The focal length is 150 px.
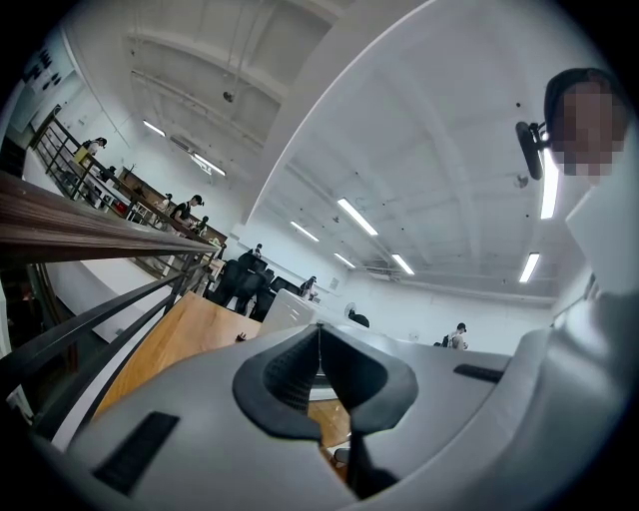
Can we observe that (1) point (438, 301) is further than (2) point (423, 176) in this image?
Yes

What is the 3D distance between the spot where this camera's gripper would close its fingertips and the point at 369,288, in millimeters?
5936

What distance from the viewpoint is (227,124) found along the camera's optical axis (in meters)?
2.401

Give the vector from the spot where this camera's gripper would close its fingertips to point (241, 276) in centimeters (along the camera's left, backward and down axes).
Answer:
(84.7, -139.1, 20.8)

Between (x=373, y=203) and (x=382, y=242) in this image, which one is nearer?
(x=373, y=203)

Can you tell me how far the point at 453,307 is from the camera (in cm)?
347.3

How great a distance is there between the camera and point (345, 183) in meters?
3.244

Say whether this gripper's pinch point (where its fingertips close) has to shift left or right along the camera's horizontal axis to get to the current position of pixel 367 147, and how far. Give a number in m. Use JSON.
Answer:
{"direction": "right", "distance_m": 0.840}

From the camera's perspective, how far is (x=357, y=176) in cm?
293.0

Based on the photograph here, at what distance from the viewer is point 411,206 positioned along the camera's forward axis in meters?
2.943

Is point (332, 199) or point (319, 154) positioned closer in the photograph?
point (319, 154)

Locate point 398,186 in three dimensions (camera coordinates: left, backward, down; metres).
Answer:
(-1.599, -2.684, -1.343)

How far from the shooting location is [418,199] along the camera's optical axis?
2690 mm

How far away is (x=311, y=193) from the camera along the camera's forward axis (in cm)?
403.3

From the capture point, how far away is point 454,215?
2.510 meters

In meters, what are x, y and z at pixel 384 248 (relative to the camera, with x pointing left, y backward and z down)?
(-2.048, -4.487, -0.147)

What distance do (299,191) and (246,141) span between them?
6.317 feet

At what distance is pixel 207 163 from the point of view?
3330 millimetres

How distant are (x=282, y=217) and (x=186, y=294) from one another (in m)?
5.196

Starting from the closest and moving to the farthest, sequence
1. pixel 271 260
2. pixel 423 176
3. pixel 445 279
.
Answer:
pixel 423 176 → pixel 445 279 → pixel 271 260

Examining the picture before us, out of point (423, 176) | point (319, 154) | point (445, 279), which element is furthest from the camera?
point (445, 279)

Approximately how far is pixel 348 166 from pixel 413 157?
125.3 centimetres

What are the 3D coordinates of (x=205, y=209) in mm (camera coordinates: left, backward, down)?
(3720, -4126, -1425)

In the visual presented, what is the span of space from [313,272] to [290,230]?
190.8cm

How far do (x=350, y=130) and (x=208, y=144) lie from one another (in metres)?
4.151

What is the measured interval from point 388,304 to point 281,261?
13.675 feet

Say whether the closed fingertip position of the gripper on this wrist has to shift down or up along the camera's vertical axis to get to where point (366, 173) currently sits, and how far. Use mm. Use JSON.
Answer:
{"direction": "up", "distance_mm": 1665}
